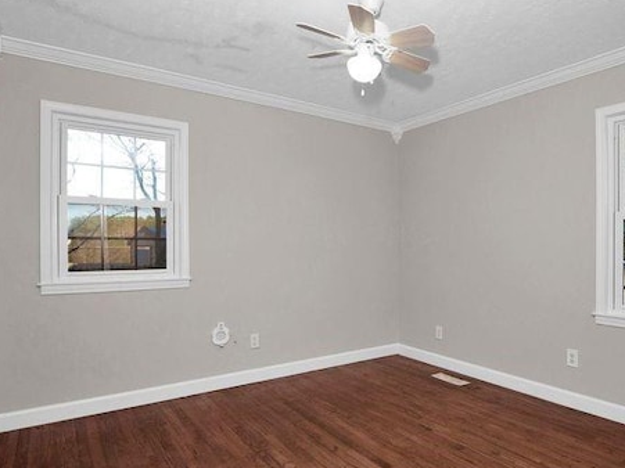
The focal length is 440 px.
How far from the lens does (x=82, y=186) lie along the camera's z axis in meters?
3.54

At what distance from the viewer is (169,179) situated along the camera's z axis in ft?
12.7

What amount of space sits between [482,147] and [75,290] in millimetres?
3603

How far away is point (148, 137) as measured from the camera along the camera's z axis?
12.5ft

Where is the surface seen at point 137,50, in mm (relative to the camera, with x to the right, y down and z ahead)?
(-1226, -1306, 3343)

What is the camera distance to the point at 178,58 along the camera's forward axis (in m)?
3.46

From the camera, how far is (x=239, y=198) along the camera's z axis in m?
4.08

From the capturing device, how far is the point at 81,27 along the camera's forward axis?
9.98ft

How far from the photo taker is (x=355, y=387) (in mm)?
3822

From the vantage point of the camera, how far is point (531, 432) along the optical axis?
2.77 m

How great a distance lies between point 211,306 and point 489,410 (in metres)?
2.46

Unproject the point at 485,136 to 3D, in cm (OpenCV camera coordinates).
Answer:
(163, -91, 397)

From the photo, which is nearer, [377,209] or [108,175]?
[108,175]

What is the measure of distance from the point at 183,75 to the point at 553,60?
2.91 m

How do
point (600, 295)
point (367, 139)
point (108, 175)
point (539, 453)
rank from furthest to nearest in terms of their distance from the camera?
point (367, 139) > point (108, 175) > point (600, 295) > point (539, 453)

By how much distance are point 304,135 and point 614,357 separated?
3.33 metres

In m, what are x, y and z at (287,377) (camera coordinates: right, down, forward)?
(-0.22, 1.38, 4.17)

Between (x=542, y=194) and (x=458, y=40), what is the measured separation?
1.45m

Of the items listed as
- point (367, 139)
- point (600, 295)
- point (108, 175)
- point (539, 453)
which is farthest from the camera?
point (367, 139)

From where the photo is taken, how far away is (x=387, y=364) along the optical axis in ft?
14.7

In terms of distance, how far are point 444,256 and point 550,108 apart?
5.52ft

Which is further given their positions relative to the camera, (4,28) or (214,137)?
(214,137)

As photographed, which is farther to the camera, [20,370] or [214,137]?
[214,137]
